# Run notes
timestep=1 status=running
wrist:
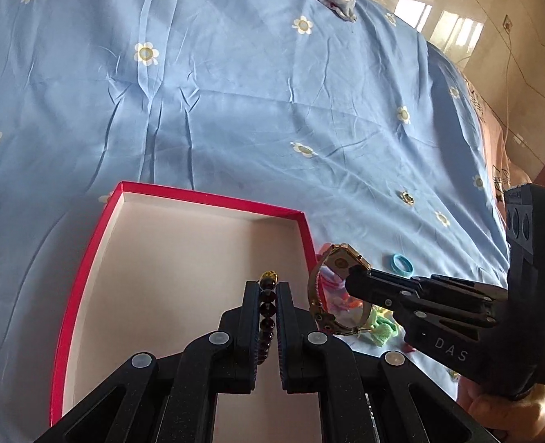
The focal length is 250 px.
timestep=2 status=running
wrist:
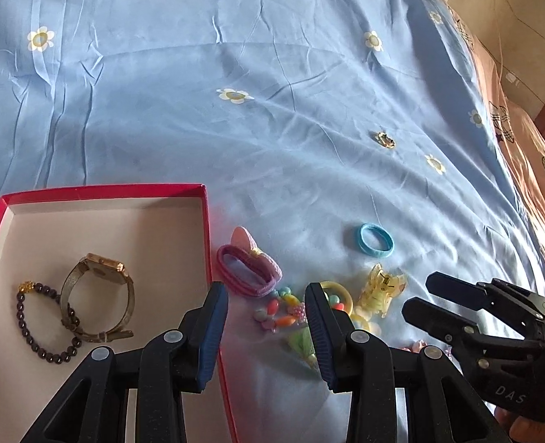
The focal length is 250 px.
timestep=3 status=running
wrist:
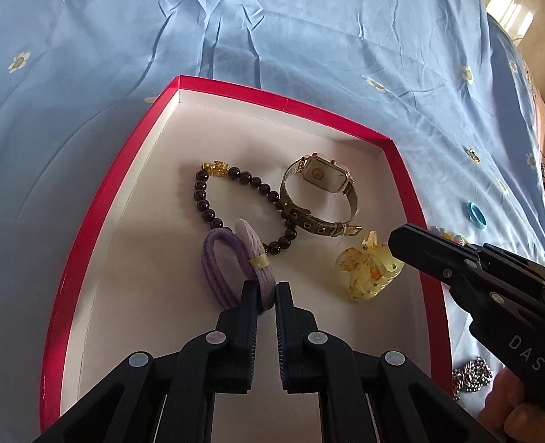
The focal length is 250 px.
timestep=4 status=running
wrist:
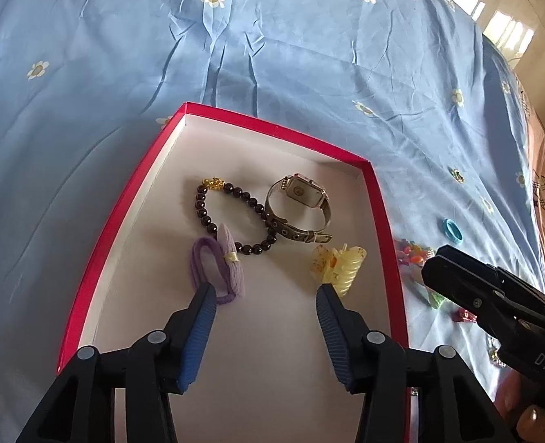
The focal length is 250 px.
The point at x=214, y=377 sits 0.126 m from the camera.
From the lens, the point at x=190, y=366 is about 0.069 m away.
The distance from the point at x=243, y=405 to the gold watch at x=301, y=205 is 0.169 m.
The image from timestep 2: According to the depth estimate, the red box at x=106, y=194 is 0.173 m from the camera.
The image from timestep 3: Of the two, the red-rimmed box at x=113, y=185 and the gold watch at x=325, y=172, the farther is the gold watch.
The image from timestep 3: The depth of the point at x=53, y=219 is 0.107 m.
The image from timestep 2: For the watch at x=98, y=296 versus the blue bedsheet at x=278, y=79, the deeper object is the blue bedsheet.
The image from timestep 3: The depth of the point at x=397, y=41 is 0.350 m.
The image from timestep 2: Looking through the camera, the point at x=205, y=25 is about 0.295 m away.
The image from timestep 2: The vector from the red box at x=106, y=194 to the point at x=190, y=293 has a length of 0.107 m.
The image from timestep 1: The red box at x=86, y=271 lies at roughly 0.161 m from the camera.
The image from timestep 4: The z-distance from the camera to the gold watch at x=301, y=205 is 0.227 m.
